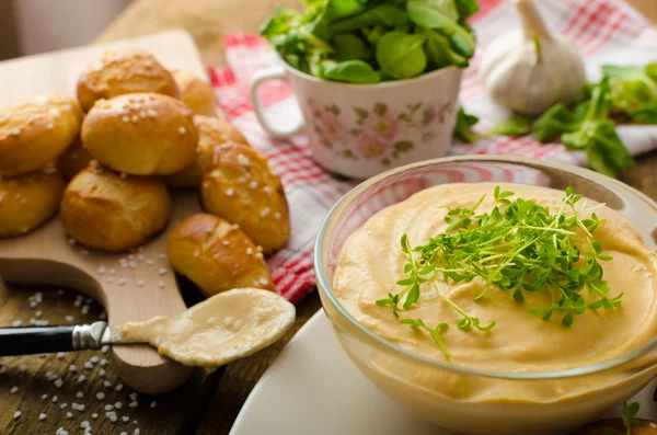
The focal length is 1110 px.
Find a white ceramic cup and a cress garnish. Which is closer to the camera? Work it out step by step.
White ceramic cup: pixel (369, 119), depth ≈ 58.0 cm
Cress garnish: pixel (510, 259), depth ≈ 41.8 cm
Depths: 41.8 < 58.0
Closer to the camera: cress garnish
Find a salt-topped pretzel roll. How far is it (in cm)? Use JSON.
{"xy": [141, 134], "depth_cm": 52.0}
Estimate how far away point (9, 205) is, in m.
0.522
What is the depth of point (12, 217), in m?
0.523
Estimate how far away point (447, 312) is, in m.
0.416
